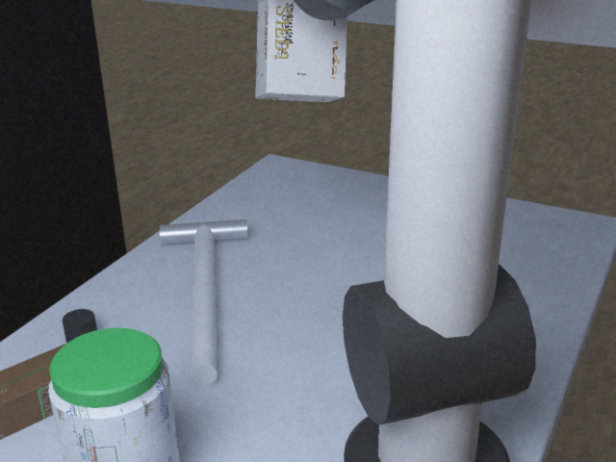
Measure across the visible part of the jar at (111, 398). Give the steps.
Actual size ≈ 8.4 cm
Edges: (52, 406), (170, 391)
Apparent size = √((170 - 52)² + (406 - 391)²) = 119 px
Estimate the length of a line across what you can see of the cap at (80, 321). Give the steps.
Actual size ≈ 3.2 cm
Edges: (64, 329), (94, 316)
Apparent size = √((94 - 64)² + (329 - 316)²) = 33 px
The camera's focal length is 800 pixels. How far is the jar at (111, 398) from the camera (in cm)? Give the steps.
Distance = focal length · actual size / apparent size = 800 · 8.4 / 119 = 56.5 cm
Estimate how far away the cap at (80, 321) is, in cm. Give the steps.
Distance = focal length · actual size / apparent size = 800 · 3.2 / 33 = 77.6 cm
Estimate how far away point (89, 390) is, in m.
0.56
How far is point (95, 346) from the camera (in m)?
0.60
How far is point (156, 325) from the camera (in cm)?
86.5
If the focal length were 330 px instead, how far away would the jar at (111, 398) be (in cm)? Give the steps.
Distance = focal length · actual size / apparent size = 330 · 8.4 / 119 = 23.3 cm
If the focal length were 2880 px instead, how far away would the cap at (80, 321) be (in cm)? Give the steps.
Distance = focal length · actual size / apparent size = 2880 · 3.2 / 33 = 279.3 cm
